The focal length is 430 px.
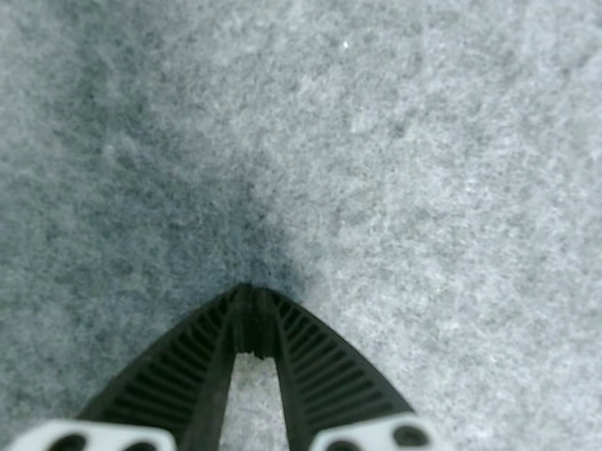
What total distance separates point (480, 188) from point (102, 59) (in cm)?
12.5

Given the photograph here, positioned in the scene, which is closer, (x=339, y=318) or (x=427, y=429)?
(x=427, y=429)

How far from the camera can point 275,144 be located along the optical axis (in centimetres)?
13.6

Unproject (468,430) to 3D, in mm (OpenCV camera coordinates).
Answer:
(56, 68, 139)

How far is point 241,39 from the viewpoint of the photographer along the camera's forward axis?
0.13 metres

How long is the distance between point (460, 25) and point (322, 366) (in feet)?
0.36

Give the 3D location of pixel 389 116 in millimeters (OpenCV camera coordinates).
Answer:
(30, -33, 135)

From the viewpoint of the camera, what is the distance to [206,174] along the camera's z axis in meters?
0.14

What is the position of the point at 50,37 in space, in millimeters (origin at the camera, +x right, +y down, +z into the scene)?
(-75, -57, 132)

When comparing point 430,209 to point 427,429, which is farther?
point 430,209

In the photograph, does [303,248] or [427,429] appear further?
[303,248]

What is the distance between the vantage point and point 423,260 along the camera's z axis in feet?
0.45

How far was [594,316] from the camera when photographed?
0.14 metres

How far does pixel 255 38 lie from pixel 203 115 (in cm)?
2.9

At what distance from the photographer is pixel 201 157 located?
5.38 inches

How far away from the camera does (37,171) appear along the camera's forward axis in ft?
0.44

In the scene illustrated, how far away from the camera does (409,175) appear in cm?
13.5

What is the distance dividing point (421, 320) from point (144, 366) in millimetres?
86

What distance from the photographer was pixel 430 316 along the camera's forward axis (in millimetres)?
137

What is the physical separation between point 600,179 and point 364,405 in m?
0.11

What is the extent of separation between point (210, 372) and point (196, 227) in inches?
2.16
